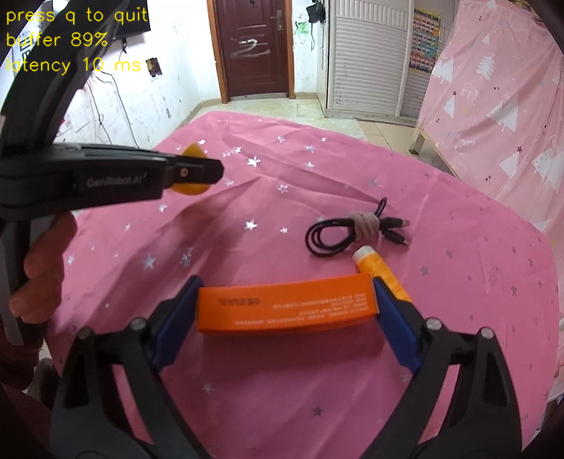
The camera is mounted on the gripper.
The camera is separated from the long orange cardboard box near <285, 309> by 97 millimetres.
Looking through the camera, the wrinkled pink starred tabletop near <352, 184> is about 187 millimetres away.
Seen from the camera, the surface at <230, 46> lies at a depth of 1816 millimetres.
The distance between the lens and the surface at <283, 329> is 93 millimetres.
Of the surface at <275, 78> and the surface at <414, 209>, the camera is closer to the surface at <414, 209>.
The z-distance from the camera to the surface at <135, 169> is 65 millimetres.
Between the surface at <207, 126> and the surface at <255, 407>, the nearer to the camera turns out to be the surface at <255, 407>.
